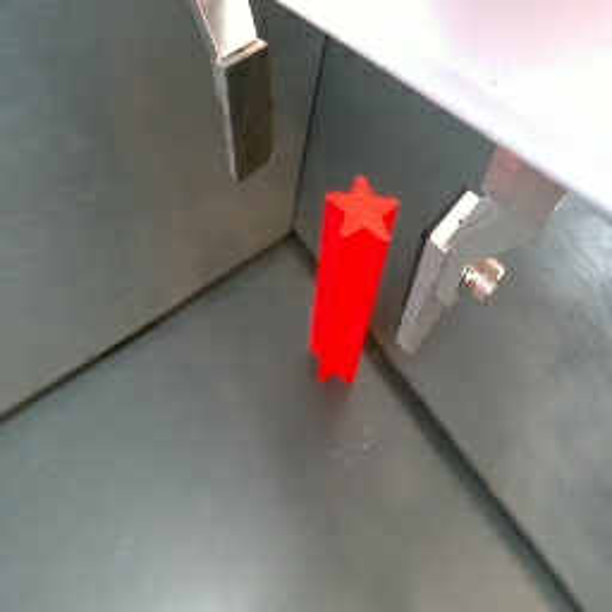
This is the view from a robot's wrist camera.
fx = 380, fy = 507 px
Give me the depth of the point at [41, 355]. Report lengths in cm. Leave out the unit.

22.5

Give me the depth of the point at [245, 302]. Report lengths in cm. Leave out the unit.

27.5

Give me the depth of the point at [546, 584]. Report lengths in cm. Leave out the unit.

20.0

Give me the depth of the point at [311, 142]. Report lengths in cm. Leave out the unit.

29.7

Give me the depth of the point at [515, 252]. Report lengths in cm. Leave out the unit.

21.4

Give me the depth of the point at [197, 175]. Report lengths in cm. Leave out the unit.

25.9

